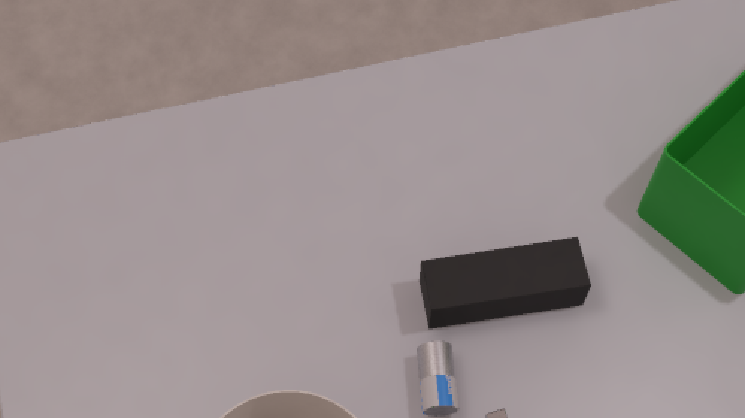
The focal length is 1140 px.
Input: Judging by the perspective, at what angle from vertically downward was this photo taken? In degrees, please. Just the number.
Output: 27
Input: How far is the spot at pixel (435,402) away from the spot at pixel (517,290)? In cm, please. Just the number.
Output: 13
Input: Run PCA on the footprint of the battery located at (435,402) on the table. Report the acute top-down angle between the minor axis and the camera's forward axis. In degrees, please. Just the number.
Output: 86
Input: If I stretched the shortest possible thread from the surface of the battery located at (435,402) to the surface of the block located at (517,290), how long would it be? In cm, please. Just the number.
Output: 2
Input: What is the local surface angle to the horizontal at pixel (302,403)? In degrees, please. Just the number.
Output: 87
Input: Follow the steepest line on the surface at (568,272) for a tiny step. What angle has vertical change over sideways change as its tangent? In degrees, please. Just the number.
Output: 0
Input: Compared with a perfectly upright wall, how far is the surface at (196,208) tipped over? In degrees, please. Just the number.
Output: 90
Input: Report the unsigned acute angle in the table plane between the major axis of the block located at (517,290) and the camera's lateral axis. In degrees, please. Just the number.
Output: 10
